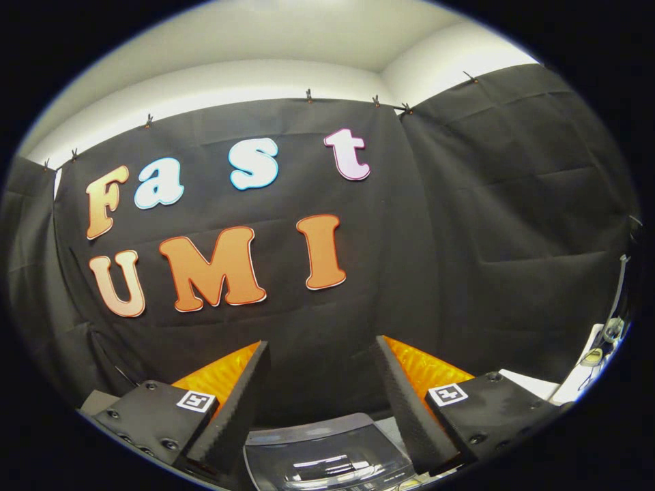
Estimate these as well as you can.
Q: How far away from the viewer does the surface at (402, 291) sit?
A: Around 96.1 centimetres
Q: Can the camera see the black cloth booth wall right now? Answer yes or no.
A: Yes
